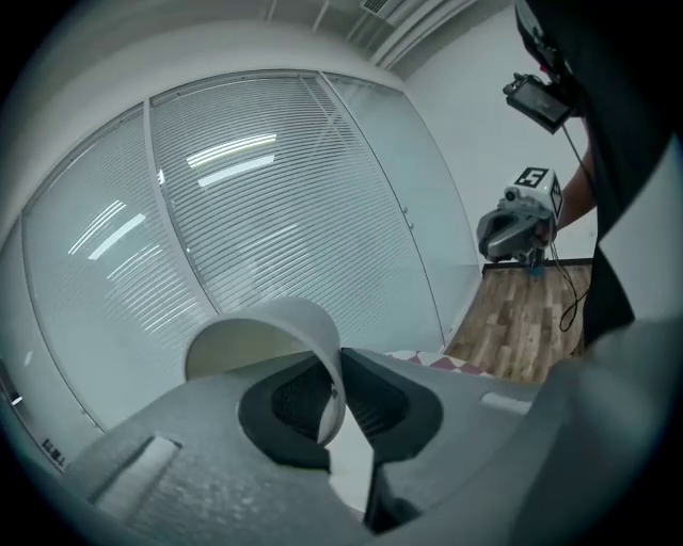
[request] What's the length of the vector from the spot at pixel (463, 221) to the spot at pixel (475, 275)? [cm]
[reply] 65.1 centimetres.
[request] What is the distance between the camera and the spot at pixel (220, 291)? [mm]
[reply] 515 millimetres.
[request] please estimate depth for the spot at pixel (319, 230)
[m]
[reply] 0.704 metres.
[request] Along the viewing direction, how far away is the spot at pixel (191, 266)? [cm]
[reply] 46.3 centimetres.
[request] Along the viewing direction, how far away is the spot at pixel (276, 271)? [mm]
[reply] 615 millimetres.
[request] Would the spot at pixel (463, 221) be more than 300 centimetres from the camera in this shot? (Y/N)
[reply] N.
